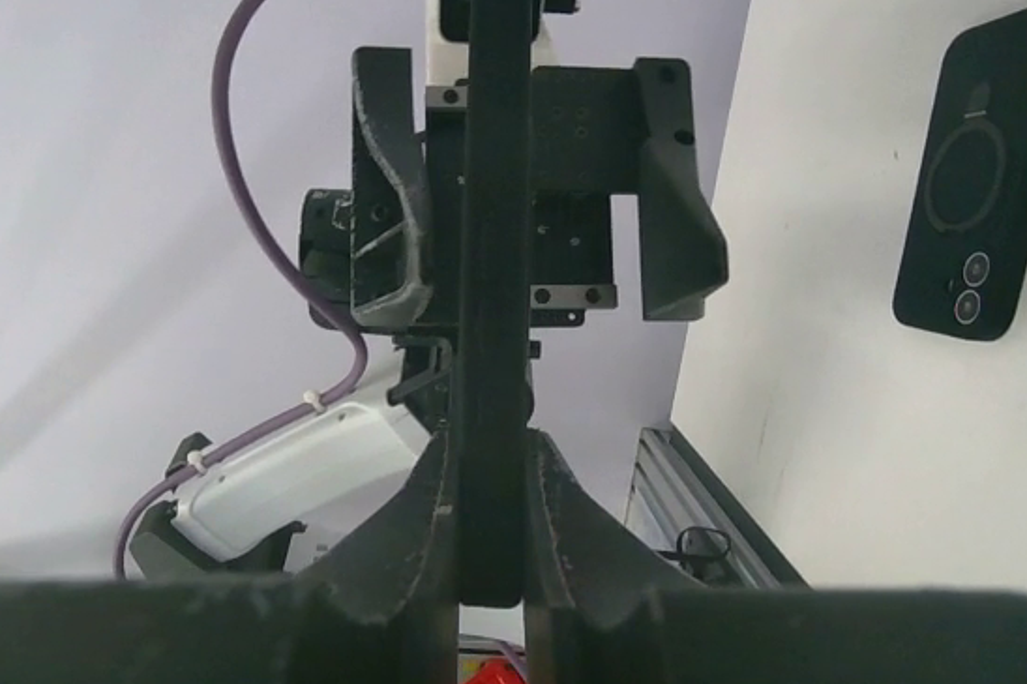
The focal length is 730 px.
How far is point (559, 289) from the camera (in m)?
0.284
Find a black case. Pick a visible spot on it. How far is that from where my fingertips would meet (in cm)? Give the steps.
Where the fingertips would meet: at (495, 445), depth ≈ 14.9 cm
Black case: at (1007, 68), depth ≈ 33.1 cm
Forward = object depth − fingertip depth = 33.1 − 14.9 = 18.2 cm
Right of the fingertips ≈ 23.2 cm
Down from the fingertips ≈ -15.0 cm
Distance = √(forward² + right² + down²) = √(18.2² + 23.2² + (-15.0)²) = 33.1 cm
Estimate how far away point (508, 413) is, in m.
0.127
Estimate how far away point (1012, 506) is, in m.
0.314
